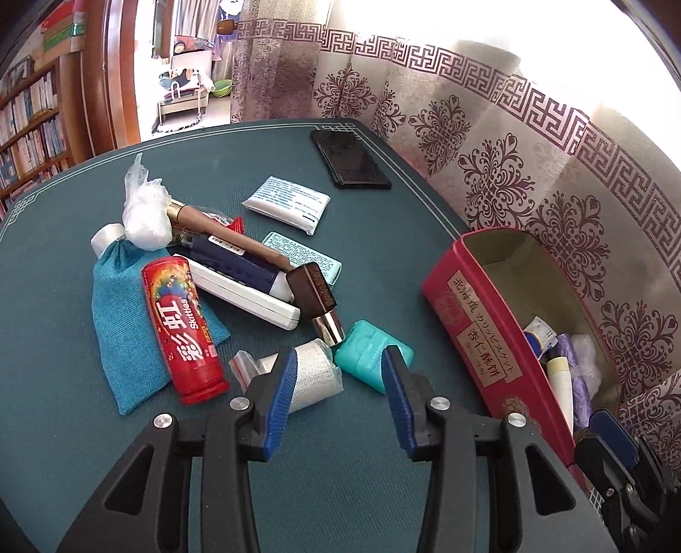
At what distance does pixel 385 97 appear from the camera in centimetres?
35.9

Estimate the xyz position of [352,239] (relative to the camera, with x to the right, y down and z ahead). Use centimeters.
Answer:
(1.2, -3.7, 26.3)

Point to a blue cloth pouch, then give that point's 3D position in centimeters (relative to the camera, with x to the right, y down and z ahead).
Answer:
[122, 324], at (-14.8, 3.1, 13.3)

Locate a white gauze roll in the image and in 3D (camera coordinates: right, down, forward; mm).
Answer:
(313, 377), at (-15, 56, 141)

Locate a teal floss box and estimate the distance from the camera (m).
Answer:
(367, 349), 0.177 m

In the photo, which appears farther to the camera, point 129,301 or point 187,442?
point 129,301

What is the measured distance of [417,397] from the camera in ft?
0.257

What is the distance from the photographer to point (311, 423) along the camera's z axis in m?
0.152

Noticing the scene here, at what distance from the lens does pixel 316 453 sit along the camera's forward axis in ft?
0.461

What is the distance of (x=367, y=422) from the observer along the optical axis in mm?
160

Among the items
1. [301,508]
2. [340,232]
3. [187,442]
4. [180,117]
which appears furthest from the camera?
[180,117]

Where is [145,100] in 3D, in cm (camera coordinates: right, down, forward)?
(-192.3, -177.8, 165.2)

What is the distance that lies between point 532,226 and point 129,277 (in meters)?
0.406

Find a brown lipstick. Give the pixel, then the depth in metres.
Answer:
(317, 294), 0.178 metres

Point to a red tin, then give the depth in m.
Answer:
(475, 324), 0.175 m

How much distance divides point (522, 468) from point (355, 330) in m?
0.148

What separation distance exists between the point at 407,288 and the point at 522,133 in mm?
201

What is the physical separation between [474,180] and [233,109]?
1.765ft

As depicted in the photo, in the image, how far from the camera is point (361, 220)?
0.933ft

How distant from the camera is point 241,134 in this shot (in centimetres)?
36.5

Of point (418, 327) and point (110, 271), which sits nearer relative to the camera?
point (110, 271)

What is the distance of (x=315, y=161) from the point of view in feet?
1.130
